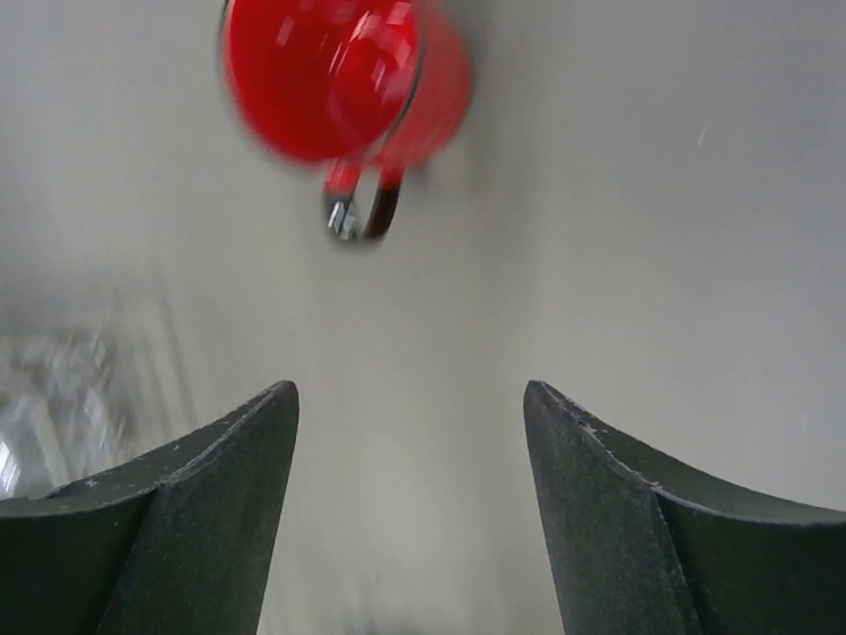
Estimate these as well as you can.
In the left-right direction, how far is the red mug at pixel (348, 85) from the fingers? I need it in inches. 1.4 inches left
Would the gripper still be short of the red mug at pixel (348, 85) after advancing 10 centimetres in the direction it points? yes
